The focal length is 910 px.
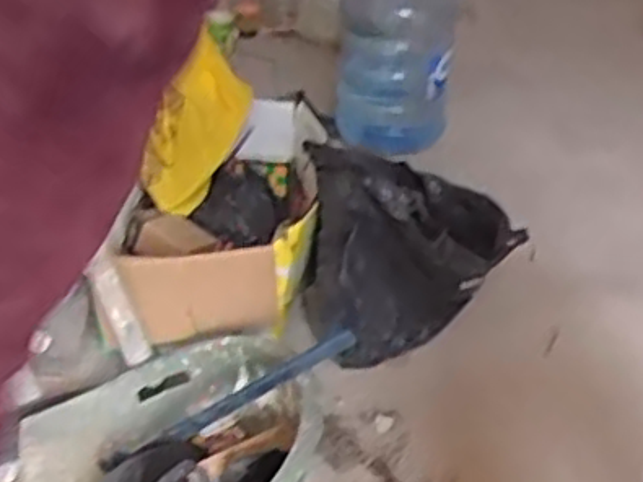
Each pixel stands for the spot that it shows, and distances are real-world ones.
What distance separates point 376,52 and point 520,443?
1.012 metres

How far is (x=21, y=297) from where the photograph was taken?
12.44 inches

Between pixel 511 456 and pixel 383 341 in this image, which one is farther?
pixel 383 341

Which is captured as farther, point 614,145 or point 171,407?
point 614,145

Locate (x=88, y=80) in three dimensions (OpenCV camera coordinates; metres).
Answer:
(-0.079, -0.054, 0.306)

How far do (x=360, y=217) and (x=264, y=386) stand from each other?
0.336 metres

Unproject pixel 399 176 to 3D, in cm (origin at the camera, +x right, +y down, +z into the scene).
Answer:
(12.2, -10.1, 142.9)

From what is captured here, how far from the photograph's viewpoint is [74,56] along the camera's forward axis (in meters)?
0.300

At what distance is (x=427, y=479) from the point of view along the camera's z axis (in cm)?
123.3

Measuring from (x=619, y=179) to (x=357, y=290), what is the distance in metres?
1.463

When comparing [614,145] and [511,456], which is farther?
[614,145]

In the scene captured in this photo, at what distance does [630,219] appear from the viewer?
2524 mm

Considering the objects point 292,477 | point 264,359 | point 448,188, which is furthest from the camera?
point 448,188

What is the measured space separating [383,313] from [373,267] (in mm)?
74

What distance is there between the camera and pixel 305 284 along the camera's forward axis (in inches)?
57.80

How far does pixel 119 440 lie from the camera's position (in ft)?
4.033

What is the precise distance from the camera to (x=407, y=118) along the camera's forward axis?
2.060 m

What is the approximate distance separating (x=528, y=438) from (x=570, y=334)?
250 mm

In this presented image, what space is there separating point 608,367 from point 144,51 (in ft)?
4.153

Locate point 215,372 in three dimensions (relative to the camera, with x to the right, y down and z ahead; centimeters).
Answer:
(-14.9, 18.4, 126.8)

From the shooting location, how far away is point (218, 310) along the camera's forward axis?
1.362 m

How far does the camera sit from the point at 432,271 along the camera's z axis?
1496 mm

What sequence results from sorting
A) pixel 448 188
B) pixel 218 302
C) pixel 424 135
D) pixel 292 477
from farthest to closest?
pixel 424 135 > pixel 448 188 > pixel 218 302 > pixel 292 477
